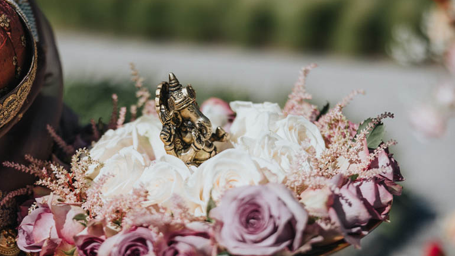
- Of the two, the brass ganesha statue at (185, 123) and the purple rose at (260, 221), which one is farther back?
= brass ganesha statue
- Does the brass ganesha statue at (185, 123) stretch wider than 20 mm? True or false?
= True.
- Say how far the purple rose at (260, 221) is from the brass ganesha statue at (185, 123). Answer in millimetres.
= 147
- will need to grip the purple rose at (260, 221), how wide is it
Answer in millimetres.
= 71
